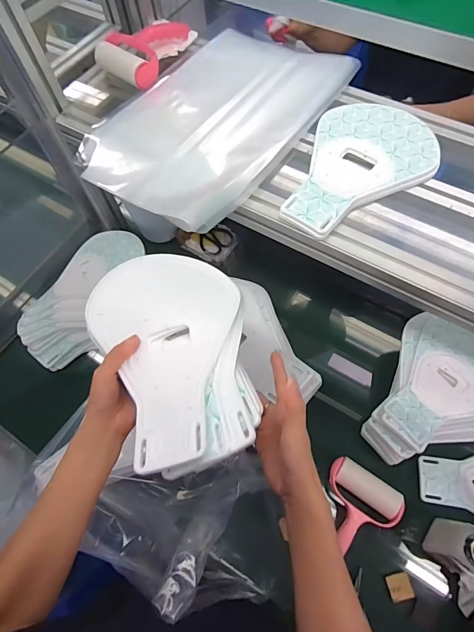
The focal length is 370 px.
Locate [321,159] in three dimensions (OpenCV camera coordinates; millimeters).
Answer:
(118, -220, 526)

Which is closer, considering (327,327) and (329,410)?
(329,410)

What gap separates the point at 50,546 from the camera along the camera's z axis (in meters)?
0.365

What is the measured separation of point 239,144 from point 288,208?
0.151 metres

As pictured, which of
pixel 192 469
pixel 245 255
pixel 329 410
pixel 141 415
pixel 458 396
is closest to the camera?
pixel 192 469

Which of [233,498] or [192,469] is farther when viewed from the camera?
[233,498]

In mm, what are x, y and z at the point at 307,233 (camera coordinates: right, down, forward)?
(91, -106, 479)

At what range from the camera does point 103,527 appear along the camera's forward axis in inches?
21.62

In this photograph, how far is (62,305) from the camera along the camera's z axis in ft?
2.455

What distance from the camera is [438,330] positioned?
0.619 m

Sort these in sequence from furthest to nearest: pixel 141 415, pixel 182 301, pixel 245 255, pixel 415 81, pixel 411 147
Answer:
pixel 415 81 > pixel 245 255 > pixel 411 147 > pixel 182 301 > pixel 141 415

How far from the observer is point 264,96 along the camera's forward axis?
0.592m

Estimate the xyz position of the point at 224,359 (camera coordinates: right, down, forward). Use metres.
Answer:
(-0.014, 0.046, 0.395)

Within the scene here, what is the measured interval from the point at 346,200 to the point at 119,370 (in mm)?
352

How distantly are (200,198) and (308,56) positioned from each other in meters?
0.326

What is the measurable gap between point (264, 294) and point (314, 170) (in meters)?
0.233

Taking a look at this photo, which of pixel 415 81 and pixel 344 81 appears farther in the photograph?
pixel 415 81

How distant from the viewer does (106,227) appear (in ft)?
2.850

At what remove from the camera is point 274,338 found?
63.5cm

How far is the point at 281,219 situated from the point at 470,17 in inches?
22.67

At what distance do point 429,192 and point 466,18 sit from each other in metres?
0.446

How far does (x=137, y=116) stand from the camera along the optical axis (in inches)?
23.52

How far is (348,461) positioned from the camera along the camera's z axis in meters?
0.601
